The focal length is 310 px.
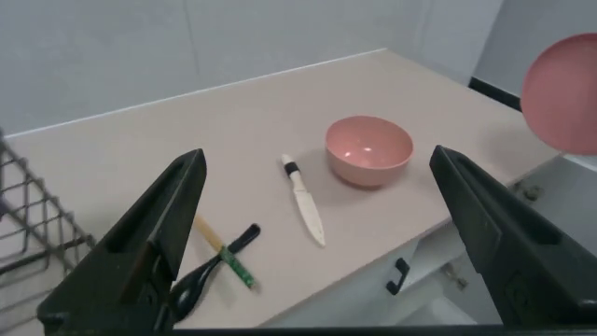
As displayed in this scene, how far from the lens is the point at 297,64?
2.954ft

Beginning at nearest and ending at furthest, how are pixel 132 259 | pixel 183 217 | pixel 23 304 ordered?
pixel 132 259, pixel 183 217, pixel 23 304

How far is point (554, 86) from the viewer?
484 mm

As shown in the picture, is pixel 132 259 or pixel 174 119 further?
pixel 174 119

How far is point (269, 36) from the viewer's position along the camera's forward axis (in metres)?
0.80

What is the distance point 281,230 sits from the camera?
464 mm

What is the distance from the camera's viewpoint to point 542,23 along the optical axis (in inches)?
43.52

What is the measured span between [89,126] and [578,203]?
3.560 ft

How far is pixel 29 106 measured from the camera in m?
0.62

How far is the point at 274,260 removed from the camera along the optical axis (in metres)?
0.42

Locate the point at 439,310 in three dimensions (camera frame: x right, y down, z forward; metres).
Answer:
(0.529, 0.521, 1.120)

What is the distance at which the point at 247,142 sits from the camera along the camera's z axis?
25.12 inches

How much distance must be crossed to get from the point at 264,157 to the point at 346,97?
0.33 metres

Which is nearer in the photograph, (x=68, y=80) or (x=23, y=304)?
(x=23, y=304)

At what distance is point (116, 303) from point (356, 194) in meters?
0.48

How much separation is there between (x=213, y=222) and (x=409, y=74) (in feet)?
2.39

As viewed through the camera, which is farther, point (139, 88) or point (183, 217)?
point (139, 88)

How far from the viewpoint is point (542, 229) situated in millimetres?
81

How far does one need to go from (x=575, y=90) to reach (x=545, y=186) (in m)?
0.31

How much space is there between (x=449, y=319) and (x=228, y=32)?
120.0cm

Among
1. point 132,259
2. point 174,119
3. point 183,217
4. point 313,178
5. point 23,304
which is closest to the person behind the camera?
point 132,259

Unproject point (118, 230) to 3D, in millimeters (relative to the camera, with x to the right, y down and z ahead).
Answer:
(-48, 16, 81)

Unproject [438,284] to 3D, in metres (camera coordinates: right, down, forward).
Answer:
(0.521, 0.421, 1.113)
